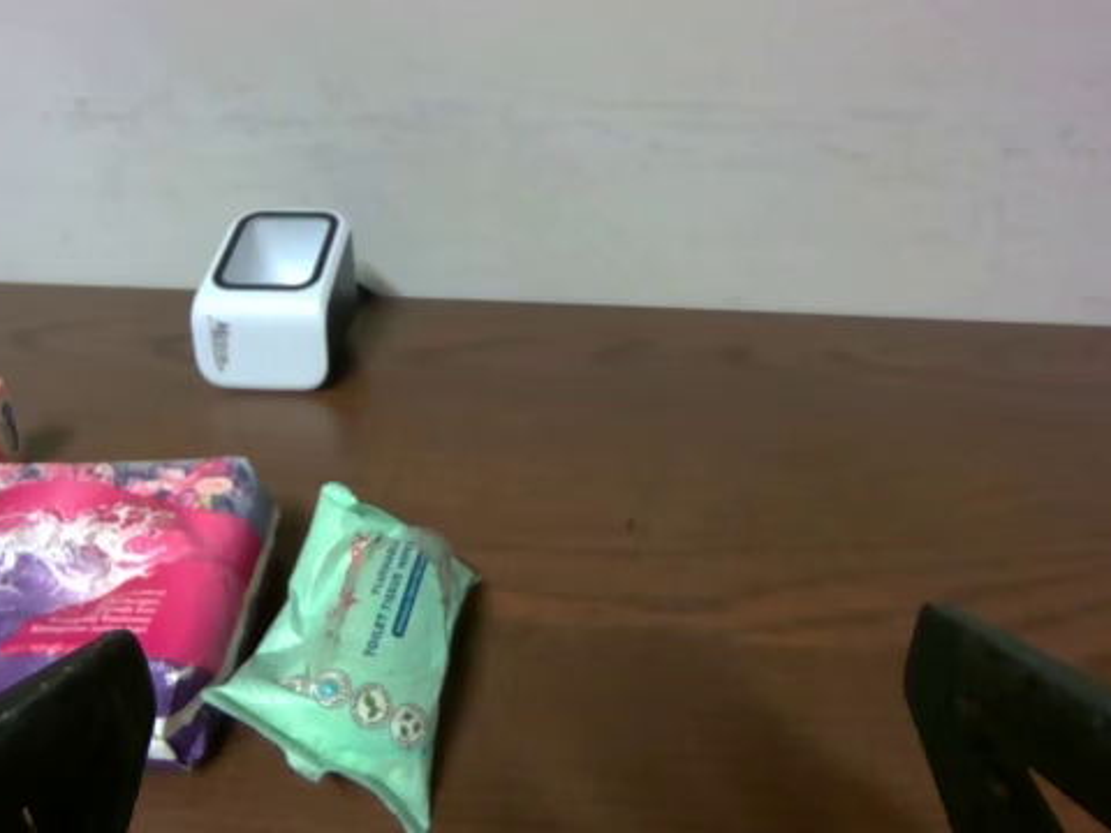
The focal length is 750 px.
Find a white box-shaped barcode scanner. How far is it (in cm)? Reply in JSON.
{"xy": [278, 290], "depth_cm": 46.3}
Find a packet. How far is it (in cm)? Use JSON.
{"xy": [336, 686], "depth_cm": 24.3}
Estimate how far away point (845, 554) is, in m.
0.35
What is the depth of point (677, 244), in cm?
55.9
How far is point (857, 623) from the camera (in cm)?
31.1
